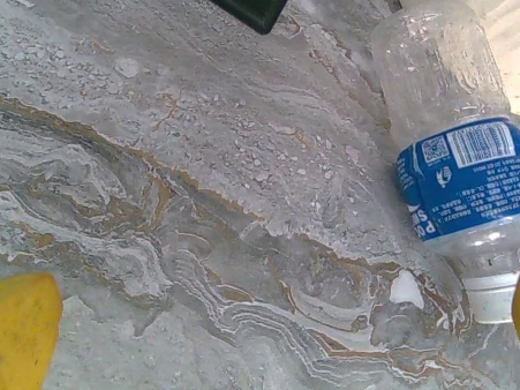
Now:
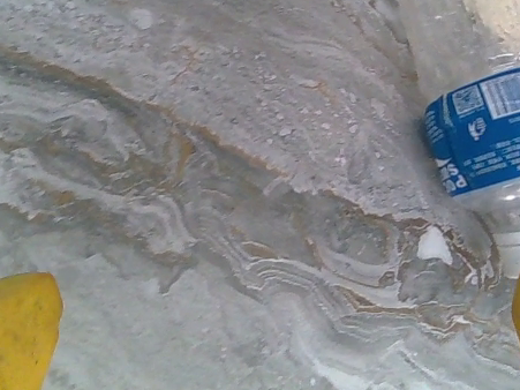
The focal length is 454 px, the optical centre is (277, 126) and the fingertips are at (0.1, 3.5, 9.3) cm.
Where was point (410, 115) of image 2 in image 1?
[383, 161]
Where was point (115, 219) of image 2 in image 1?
[93, 262]
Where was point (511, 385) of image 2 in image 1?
out of view
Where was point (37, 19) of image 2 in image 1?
[27, 66]
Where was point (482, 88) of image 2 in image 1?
[448, 138]
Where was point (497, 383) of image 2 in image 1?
out of view
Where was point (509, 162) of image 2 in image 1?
[473, 209]
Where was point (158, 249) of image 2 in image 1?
[135, 292]
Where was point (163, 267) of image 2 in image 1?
[138, 309]
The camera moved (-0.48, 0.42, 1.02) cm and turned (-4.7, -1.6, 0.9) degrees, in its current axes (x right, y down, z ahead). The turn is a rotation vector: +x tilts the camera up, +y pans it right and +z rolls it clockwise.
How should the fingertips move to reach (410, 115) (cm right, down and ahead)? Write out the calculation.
Match in image 1: (383, 161)
Lens distortion: small
With the camera's turn undone = (383, 161) rotated by (4.7, 1.6, -0.9) degrees = (396, 122)
Shift in x = 396 − 410 = -14 px
Pixels from centre = 396 − 277 = 119 px
Depth = (focal length × move right − pixels from centre × move ahead) ÷ shift = (454 × (-0.48) − 119 × 1.02) ÷ (-14) = (-217.92 − 121.38) ÷ (-14) = -339.3 ÷ (-14) = 24.2 cm
Right of the camera = (x − centre x) × depth ÷ focal length = (410 − 277) × 24.2 ÷ 454 = 7.1 cm
Down from the camera = (y − centre y) × depth ÷ focal length = (115 − 126) × 24.2 ÷ 454 = -0.6 cm
From the fingertips = (right, down, depth) − fingertips = (7.1, -0.6, 24.2) − (0.1, 3.5, 9.3) = (7.0, -4.1, 14.9) cm
Would closing now pinch that exact spot? no
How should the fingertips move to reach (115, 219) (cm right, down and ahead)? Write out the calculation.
Match in image 1: (93, 262)
Lens distortion: small
With the camera's turn undone = (93, 262) rotated by (4.7, 1.6, -0.9) degrees = (113, 224)
Shift in y = 224 − 219 = 5 px, too small to triangulate
Depth ≈ 17.4 cm
Right of the camera = (x − centre x) × depth ÷ focal length = (115 − 277) × 17.4 ÷ 454 = -6.2 cm
Down from the camera = (y − centre y) × depth ÷ focal length = (219 − 126) × 17.4 ÷ 454 = 3.6 cm
From the fingertips = (right, down, depth) − fingertips = (-6.2, 3.6, 17.4) − (0.1, 3.5, 9.3) = (-6.3, 0.1, 8.1) cm
Would closing now pinch that exact spot? no
